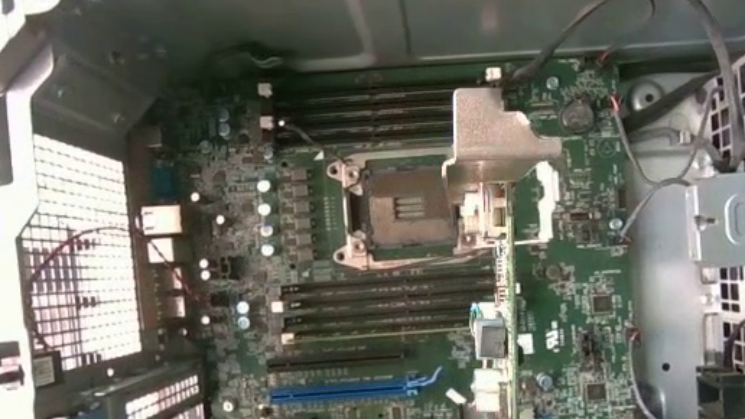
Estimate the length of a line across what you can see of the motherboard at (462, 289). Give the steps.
Real span ≈ 30.2 cm
Endpoints: (162, 310), (628, 279)
Span in pixels = √((628 - 162)² + (310 - 279)²) = 467 px
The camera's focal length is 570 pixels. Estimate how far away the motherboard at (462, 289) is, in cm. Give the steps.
Depth = focal length × real span / span in pixels = 570 × 30.2 / 467 = 36.9 cm
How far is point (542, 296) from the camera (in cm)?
37.7
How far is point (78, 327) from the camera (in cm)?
28.0
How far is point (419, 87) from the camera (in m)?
0.37
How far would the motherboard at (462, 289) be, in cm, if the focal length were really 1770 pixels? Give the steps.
Depth = focal length × real span / span in pixels = 1770 × 30.2 / 467 = 114.5 cm
